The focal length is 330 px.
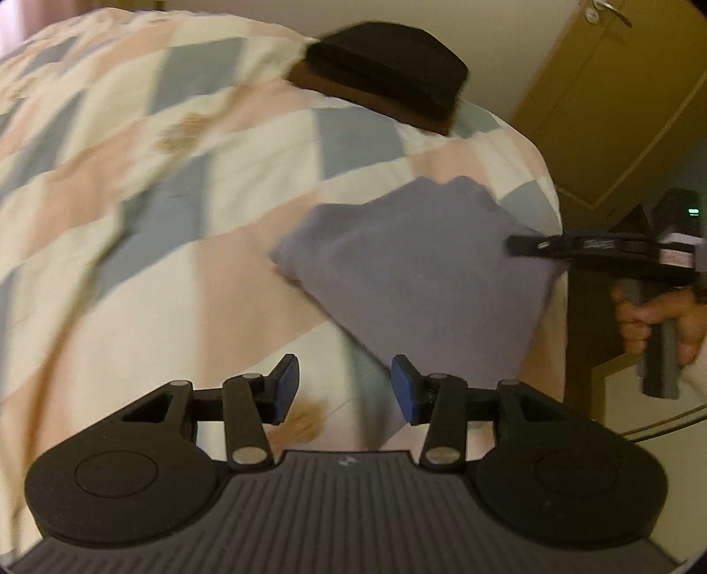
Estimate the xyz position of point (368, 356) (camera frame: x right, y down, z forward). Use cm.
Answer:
(1.5, 5.8, 25.5)

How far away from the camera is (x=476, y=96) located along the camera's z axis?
1.247m

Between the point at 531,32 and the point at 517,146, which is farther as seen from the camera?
the point at 531,32

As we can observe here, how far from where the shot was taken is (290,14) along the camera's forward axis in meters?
1.118

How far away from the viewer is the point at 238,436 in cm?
6.8

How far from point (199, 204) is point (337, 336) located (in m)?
0.196

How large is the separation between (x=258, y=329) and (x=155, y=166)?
23.9 cm

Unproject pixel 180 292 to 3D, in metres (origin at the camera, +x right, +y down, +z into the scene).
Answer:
(-0.137, 0.008, 0.244)

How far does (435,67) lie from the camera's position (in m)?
0.449

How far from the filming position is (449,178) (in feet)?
1.348

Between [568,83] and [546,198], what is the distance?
825mm

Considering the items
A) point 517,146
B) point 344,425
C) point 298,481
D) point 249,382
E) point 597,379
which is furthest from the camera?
point 597,379

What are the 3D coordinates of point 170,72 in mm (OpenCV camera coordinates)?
(-260, -305, 356)

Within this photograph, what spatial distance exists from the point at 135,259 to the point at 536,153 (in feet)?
2.060

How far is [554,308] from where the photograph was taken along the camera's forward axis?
12.66 inches

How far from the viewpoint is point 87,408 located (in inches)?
7.28

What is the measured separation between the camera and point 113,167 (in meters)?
0.303

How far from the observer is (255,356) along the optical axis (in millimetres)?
233

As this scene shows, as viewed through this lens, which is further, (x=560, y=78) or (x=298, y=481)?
(x=560, y=78)

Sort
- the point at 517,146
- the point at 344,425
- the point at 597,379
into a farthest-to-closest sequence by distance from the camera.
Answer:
the point at 597,379, the point at 517,146, the point at 344,425

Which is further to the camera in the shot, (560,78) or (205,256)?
(560,78)

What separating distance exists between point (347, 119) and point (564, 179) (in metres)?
1.220

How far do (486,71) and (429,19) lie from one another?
0.336m
